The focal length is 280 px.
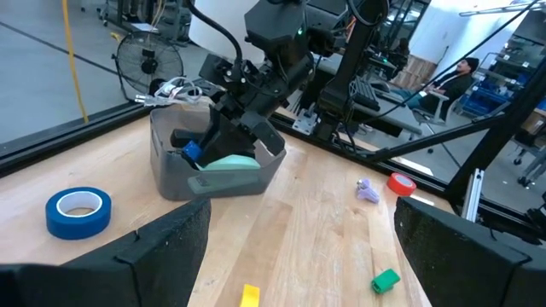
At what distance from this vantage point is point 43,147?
0.371m

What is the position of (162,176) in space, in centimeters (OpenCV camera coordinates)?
(-15.3, 2.7, 37.4)

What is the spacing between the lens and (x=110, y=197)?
14.16 inches

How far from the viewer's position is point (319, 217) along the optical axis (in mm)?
469

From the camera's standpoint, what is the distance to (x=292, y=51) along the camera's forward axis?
0.318 metres

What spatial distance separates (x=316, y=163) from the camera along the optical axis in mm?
637

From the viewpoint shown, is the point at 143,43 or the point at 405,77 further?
the point at 405,77

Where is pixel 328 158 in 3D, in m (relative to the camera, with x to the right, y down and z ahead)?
(0.129, 0.004, 0.680)

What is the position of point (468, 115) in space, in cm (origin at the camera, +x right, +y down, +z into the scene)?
(292.7, -62.0, 414.0)

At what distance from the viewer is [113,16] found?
3896 millimetres

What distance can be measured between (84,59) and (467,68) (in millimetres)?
4427

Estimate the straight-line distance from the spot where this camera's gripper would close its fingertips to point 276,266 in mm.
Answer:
272

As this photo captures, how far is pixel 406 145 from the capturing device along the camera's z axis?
0.692 m

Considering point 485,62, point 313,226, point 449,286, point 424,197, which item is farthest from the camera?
point 485,62

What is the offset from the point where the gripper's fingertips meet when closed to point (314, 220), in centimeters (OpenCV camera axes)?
(5.4, 8.7, 34.8)

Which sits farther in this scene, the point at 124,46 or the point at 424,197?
the point at 124,46

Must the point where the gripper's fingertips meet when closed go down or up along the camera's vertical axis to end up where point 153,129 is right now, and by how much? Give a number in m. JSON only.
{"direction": "up", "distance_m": 0.058}

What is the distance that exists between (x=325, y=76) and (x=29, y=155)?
74.4cm

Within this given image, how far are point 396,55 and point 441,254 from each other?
14.436 ft

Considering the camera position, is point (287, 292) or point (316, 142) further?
point (316, 142)

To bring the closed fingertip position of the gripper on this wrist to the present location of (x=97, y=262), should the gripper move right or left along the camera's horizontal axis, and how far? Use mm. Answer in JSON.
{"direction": "left", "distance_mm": 48}

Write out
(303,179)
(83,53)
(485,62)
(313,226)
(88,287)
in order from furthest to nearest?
(485,62) → (83,53) → (303,179) → (313,226) → (88,287)

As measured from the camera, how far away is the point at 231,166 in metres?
0.415

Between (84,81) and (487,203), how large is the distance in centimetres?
290.8

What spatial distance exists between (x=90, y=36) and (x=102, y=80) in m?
1.387

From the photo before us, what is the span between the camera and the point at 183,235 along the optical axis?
0.269ft

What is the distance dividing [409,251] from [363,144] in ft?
2.402
